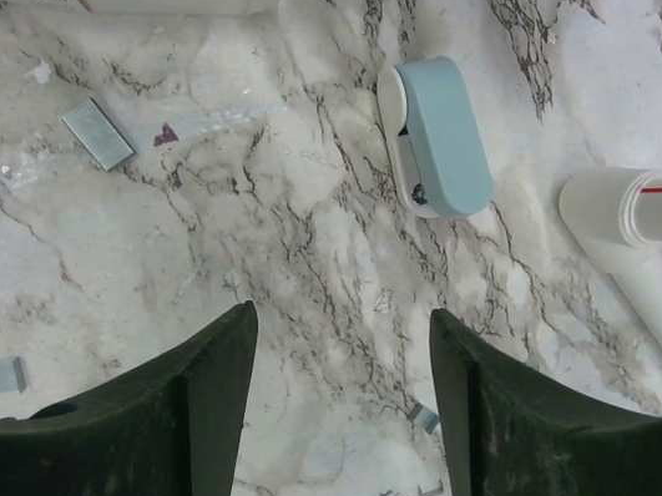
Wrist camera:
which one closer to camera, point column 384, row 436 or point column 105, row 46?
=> point column 105, row 46
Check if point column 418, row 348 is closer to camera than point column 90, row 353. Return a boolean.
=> false
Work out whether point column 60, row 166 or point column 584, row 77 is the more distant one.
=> point column 584, row 77
